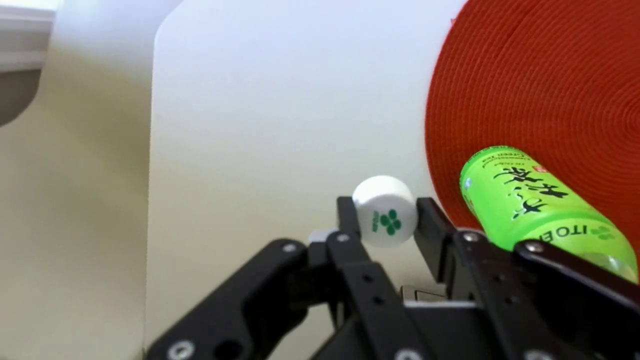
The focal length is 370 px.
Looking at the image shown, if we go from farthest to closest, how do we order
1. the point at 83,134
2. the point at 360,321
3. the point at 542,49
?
1. the point at 83,134
2. the point at 542,49
3. the point at 360,321

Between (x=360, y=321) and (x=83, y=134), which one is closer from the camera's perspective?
(x=360, y=321)

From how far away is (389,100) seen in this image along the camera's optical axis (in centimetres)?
34.0

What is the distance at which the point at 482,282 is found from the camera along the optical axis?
0.096 m

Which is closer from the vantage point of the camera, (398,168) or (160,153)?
(398,168)

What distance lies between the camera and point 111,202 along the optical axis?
724 mm

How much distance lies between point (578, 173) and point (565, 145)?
3.0 centimetres

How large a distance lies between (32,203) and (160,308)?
38.1 cm

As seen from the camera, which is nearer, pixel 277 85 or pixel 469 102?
pixel 469 102

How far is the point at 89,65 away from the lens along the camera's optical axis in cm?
65.6

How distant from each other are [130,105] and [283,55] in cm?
44.3

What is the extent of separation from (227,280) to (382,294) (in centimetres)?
4.4

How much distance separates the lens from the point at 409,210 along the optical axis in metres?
0.159

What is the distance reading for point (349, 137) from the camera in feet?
1.179

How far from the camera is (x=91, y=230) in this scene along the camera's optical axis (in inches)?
28.12

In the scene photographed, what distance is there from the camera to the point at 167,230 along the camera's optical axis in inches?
17.33

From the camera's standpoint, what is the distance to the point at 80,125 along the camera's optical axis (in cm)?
69.9

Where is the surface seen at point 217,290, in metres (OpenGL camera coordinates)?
(-0.028, -0.029, -0.099)

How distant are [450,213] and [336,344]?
0.304 metres

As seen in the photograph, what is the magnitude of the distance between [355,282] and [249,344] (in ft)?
0.098

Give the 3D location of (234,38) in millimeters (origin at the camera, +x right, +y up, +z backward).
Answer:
(-82, 135, -349)

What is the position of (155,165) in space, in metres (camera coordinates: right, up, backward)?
(-0.188, 0.018, -0.416)

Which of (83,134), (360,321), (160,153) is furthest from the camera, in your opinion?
(83,134)
